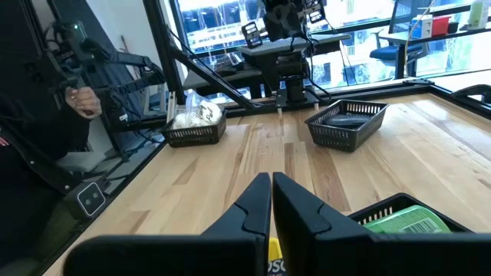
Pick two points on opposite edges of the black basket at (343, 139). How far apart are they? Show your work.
Physical size ≈ 14.9 cm
Edges: (305, 121), (378, 128)
Size in pixels = √((378 - 305)² + (128 - 121)²) = 73 px
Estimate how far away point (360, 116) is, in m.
0.548
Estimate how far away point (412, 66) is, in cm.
290.8
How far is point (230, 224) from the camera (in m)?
0.062
